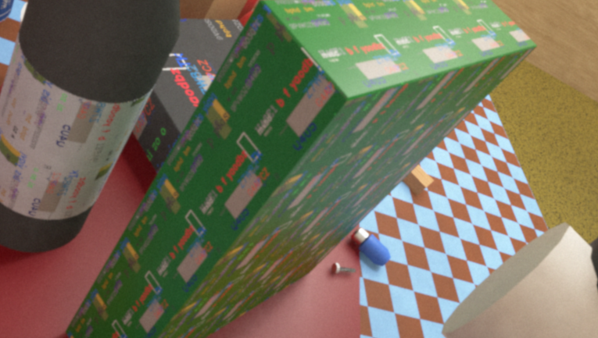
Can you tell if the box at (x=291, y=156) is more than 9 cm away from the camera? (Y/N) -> Y
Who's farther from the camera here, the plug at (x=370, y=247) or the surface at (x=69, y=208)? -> the plug at (x=370, y=247)
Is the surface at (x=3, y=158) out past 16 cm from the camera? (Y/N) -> Y
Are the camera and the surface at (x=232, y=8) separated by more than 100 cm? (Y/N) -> N
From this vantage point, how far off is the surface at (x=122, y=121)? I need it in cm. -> about 34.0 cm
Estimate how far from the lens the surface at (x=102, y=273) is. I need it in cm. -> about 33.8 cm
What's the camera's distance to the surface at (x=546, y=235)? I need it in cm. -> about 35.7 cm
